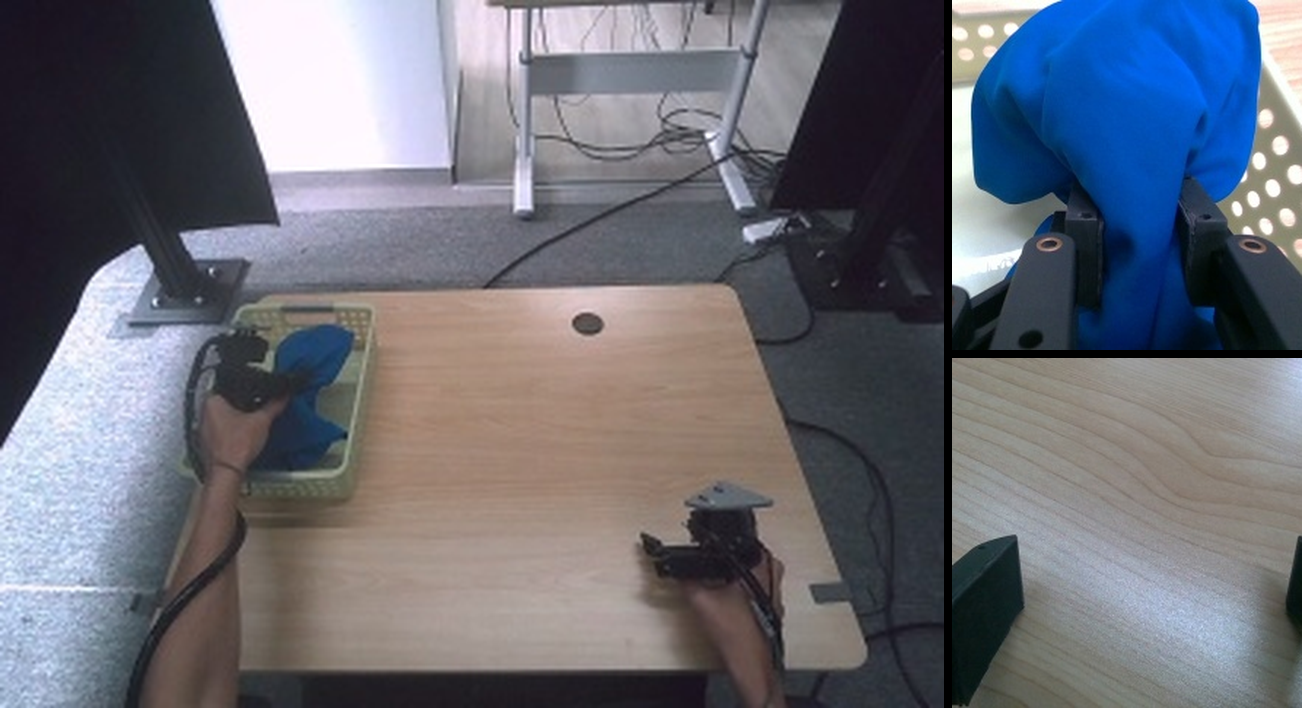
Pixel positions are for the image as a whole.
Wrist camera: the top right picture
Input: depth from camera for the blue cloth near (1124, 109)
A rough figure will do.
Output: It's roughly 7 cm from the lens.
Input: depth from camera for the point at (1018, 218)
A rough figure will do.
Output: It's roughly 18 cm from the lens.
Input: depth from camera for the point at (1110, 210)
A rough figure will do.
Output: It's roughly 8 cm from the lens.
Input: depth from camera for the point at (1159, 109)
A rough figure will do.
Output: It's roughly 7 cm from the lens.
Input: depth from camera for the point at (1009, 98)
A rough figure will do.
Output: It's roughly 8 cm from the lens.
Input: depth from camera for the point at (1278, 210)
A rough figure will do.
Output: It's roughly 16 cm from the lens.
